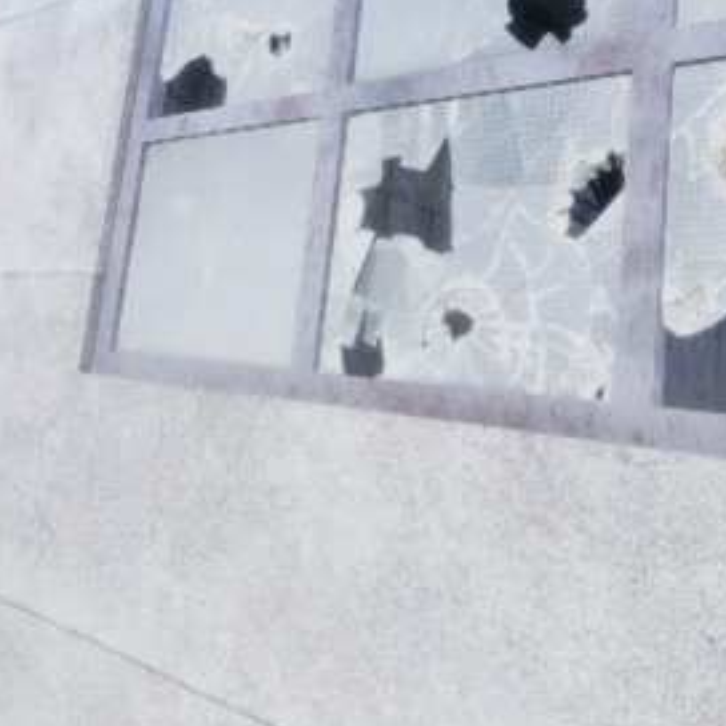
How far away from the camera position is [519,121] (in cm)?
873

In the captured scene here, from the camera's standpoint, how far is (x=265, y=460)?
2.85 meters

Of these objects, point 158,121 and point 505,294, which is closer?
point 158,121

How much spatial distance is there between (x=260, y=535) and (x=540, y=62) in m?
1.71

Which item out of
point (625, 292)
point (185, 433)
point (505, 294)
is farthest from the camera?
point (505, 294)

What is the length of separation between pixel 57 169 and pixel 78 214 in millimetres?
325

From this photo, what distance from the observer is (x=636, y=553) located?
2.13 m

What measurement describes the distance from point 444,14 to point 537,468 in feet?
19.9

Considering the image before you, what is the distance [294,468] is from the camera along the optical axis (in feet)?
9.09

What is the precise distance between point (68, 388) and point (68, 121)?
1258 millimetres

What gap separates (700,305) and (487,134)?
7389 mm

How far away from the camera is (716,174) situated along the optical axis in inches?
476

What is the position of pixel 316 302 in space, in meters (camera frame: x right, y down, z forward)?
(-0.16, -0.22, 2.86)

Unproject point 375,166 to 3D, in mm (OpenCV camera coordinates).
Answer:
(86, -1683, 7038)

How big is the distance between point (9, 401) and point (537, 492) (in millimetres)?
2526

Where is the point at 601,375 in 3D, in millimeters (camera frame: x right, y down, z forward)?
(2866, 61, 10698)

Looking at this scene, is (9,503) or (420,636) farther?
(9,503)

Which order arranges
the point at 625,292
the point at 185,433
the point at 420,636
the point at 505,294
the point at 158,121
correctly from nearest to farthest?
1. the point at 625,292
2. the point at 420,636
3. the point at 185,433
4. the point at 158,121
5. the point at 505,294

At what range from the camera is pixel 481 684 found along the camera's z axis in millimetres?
2336

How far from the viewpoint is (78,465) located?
11.3ft

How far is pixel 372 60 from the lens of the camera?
6905 mm

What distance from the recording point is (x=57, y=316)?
3.65 meters

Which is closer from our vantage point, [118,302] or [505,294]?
[118,302]
